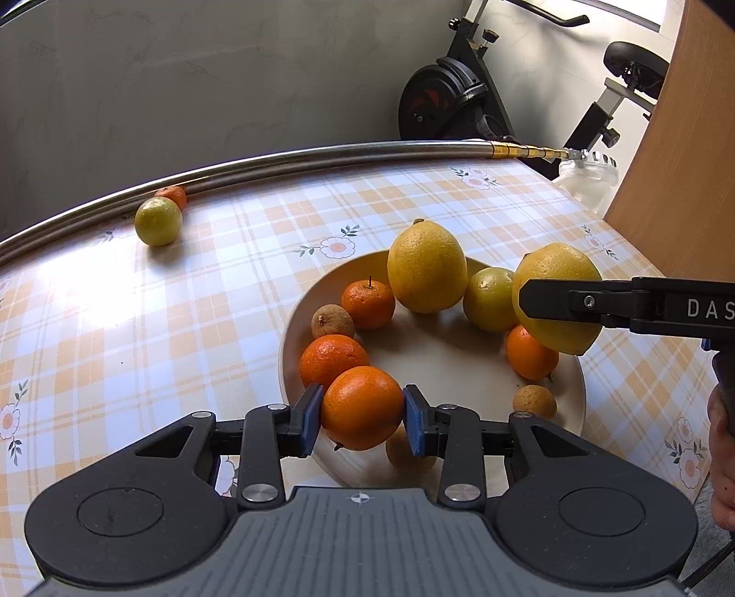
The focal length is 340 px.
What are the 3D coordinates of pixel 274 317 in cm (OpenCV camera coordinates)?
(-6.1, 0.5, 23.9)

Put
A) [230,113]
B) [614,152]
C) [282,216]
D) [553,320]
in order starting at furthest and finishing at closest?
[230,113]
[614,152]
[282,216]
[553,320]

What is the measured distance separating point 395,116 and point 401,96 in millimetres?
164

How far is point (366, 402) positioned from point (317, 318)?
93mm

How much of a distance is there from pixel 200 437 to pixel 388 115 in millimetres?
1625

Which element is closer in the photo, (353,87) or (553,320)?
(553,320)

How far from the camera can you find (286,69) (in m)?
1.06

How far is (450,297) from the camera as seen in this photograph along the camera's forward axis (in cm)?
22.2

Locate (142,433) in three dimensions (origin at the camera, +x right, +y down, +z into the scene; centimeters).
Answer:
(-13.2, 7.5, 16.9)

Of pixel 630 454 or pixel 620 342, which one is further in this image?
pixel 620 342

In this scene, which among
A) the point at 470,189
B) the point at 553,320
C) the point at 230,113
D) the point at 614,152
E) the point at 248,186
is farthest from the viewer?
the point at 230,113

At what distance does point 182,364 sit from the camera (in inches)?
8.07

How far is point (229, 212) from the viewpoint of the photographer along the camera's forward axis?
1.061ft

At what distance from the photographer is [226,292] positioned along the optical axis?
0.25 metres

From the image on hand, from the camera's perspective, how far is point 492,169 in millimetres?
458

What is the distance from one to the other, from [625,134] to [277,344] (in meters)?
1.07

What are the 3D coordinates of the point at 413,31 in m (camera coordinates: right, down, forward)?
(0.228, -1.203, 1.110)

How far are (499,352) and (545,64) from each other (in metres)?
1.28

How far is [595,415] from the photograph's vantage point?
0.666ft

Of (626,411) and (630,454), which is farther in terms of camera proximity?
(626,411)

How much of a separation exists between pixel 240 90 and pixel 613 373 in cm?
137.6

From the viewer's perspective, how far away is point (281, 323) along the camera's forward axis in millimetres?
237

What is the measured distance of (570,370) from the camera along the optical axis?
0.20 m
